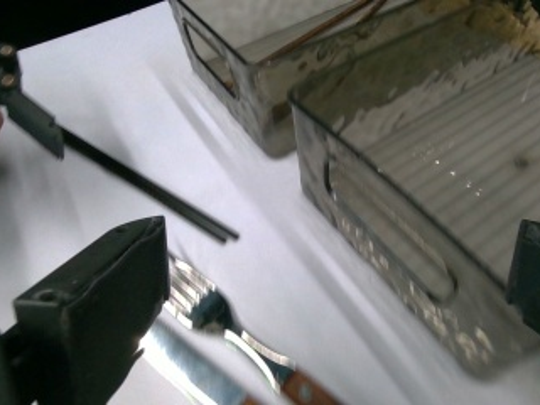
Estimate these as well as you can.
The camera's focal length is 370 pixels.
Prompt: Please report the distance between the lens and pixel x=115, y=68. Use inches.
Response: 14.3 inches.

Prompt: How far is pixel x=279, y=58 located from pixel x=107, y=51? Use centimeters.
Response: 26.3 centimeters.

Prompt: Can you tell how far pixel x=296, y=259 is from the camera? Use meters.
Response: 0.212 meters.

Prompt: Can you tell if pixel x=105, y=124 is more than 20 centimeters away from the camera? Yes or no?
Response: Yes.

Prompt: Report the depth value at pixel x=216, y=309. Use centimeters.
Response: 19.9 centimeters.

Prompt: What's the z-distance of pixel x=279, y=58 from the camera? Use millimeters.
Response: 201 millimeters.

